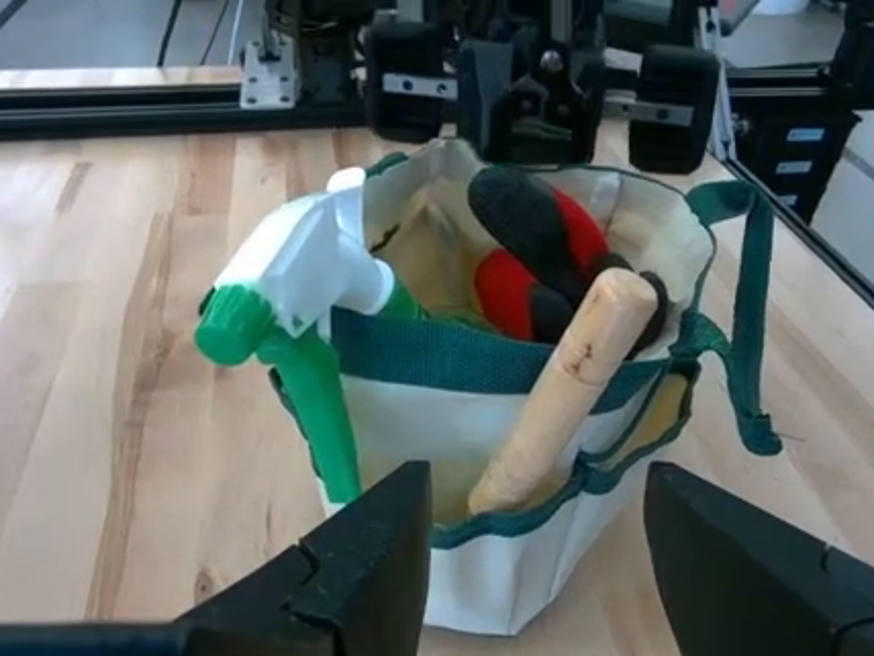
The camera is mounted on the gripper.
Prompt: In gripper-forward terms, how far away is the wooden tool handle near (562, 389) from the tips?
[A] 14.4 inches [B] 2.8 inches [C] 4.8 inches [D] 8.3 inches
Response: B

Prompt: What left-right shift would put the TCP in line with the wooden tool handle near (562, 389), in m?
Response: right 0.012 meters

